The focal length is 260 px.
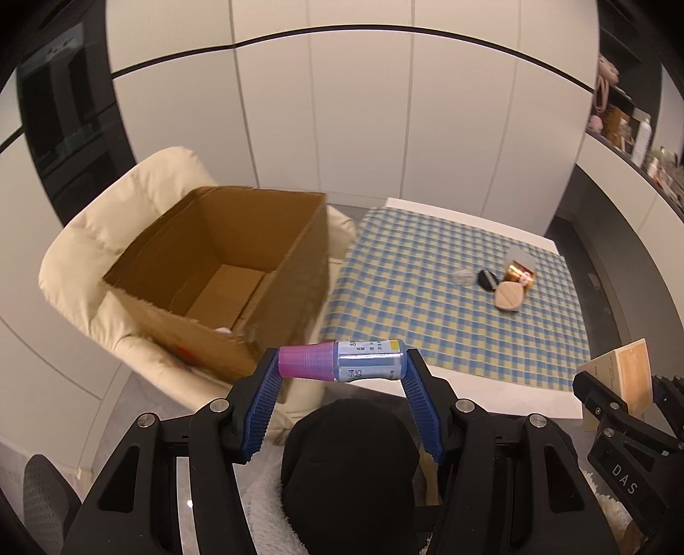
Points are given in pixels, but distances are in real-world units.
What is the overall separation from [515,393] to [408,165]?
115.3cm

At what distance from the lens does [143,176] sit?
1.455 ft

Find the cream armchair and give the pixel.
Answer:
[98,239]

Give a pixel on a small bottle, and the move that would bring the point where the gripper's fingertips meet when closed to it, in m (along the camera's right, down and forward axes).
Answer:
(342, 361), offset (0.001, -0.005, -0.022)

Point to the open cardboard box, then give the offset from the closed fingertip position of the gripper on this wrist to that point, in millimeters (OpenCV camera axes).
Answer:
[222,273], offset (-279, -73, 449)

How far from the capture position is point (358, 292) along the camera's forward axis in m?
0.487

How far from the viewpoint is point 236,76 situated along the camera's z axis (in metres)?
0.957

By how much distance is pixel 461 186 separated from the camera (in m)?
1.167

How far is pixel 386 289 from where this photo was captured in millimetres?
493

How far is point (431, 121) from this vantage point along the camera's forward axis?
3.182 ft

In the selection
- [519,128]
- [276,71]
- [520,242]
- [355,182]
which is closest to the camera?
[520,242]

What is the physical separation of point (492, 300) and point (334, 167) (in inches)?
44.60

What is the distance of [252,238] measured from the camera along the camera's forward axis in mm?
510

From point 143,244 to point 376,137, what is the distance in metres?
1.121

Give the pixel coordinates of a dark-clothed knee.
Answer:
[346,465]

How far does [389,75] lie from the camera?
85.3 centimetres

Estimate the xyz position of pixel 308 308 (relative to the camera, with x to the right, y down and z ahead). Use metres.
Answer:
(-0.053, 0.028, 0.419)

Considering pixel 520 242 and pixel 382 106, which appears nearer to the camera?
pixel 520 242

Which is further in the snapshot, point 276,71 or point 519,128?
point 276,71

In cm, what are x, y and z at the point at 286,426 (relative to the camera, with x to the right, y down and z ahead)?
(-8.0, 20.2, 34.9)

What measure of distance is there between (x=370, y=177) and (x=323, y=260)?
1023 mm
